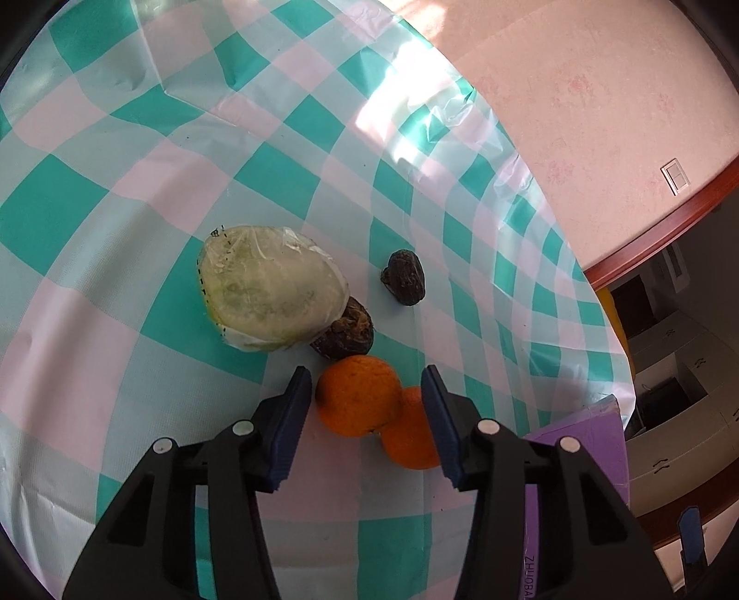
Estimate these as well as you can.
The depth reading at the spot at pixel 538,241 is 43.8 cm.
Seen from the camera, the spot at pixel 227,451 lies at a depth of 6.3 cm.
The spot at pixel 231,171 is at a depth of 15.2 cm.
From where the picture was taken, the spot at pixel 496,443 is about 6.7 cm away.
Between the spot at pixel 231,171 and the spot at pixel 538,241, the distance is 48.8 cm.
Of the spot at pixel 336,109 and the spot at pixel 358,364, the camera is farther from the spot at pixel 336,109.
